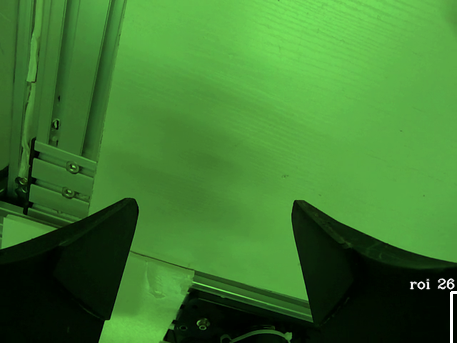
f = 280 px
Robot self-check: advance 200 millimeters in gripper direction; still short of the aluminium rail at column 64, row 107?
no
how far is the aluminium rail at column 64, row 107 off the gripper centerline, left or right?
left by 129 millimeters
